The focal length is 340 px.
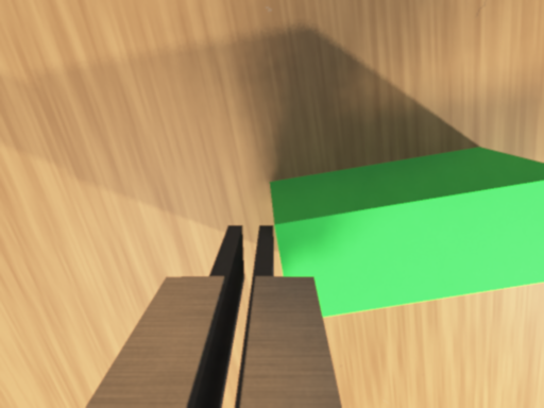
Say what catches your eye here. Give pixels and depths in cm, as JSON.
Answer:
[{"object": "block", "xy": [413, 228], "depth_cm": 11.7}]

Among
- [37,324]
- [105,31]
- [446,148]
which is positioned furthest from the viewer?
[37,324]

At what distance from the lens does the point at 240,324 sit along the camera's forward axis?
196mm

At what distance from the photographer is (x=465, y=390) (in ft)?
0.72

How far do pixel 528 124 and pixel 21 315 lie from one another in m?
0.29

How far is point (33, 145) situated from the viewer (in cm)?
16.0

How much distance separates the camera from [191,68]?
15.1cm

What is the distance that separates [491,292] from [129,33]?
0.23 metres

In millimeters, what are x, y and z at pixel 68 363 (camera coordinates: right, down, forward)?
(-122, 96, 201)

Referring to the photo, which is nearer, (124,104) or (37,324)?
(124,104)

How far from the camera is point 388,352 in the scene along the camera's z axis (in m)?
0.21

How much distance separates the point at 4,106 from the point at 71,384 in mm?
164

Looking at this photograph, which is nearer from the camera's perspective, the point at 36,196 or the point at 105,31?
the point at 105,31

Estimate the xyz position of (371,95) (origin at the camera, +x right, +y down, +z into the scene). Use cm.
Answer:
(4.7, -5.1, 15.8)

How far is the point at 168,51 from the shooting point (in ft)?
0.49

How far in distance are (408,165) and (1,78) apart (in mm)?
189

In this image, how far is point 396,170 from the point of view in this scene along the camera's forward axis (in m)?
0.15

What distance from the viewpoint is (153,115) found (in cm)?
15.7
